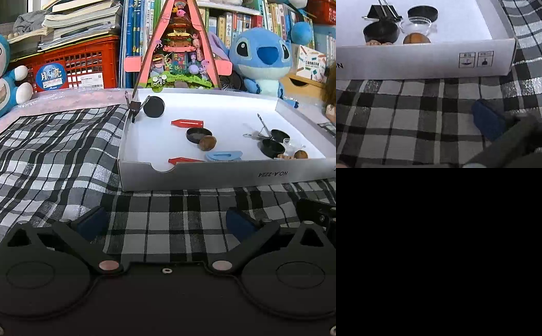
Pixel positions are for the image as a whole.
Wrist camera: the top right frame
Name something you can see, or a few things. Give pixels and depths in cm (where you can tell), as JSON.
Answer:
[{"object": "clear dish", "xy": [415, 27]}, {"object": "shallow white cardboard tray", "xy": [377, 66], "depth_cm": 17.7}, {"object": "black binder clip", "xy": [384, 13], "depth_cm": 23.1}]

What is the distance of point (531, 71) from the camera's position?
189 mm

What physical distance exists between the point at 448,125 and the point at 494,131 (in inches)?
2.00

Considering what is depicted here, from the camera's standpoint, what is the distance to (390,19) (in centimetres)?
23.3

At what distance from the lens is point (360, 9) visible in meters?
0.273

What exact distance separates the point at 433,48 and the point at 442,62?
1.4cm

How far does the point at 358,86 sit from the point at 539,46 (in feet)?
0.548

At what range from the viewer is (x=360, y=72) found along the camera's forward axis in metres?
0.181

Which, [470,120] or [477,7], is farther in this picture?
[477,7]

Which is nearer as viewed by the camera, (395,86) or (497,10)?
(395,86)

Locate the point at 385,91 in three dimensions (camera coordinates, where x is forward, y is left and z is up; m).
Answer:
(0.178, 0.040, -0.006)

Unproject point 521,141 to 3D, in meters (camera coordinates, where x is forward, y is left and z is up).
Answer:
(0.077, -0.028, -0.020)

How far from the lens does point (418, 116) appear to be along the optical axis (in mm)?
162

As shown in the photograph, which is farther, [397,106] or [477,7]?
[477,7]

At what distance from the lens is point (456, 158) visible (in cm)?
13.9

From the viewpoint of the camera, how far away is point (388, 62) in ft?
0.577

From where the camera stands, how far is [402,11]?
267 mm

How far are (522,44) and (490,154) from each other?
173 millimetres
